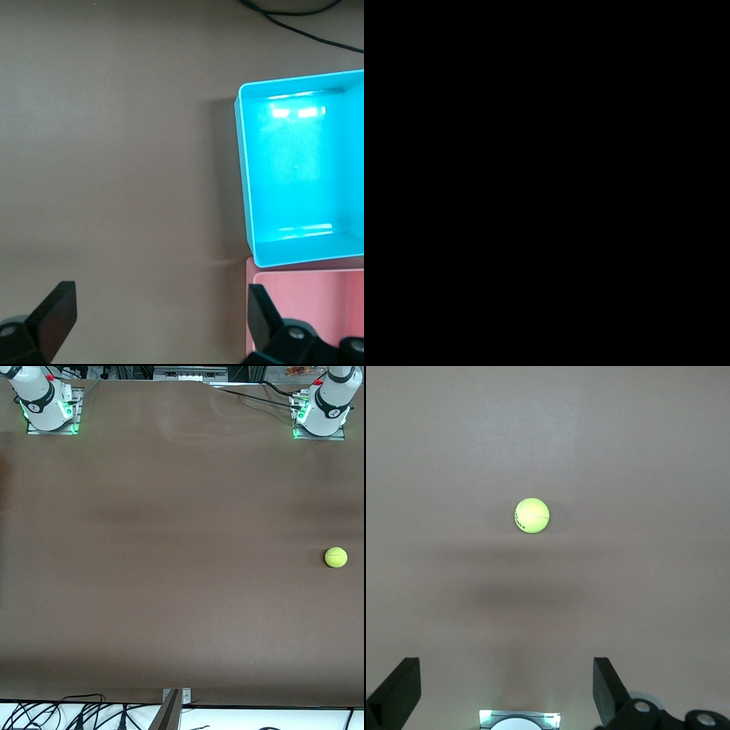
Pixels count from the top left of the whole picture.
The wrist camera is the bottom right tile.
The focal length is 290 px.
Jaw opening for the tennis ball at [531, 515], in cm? 6.6cm.
